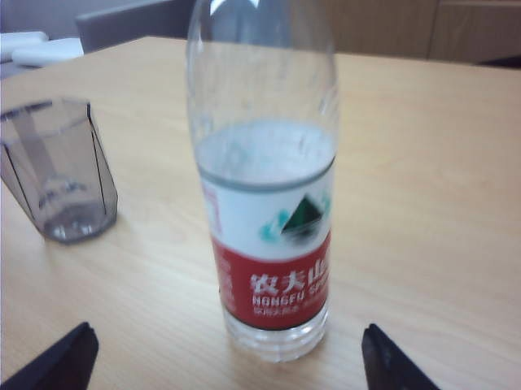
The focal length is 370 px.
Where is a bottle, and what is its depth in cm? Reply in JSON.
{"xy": [261, 72], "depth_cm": 13.2}
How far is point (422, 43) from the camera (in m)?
1.214
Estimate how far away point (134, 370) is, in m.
0.217
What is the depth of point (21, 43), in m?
2.165
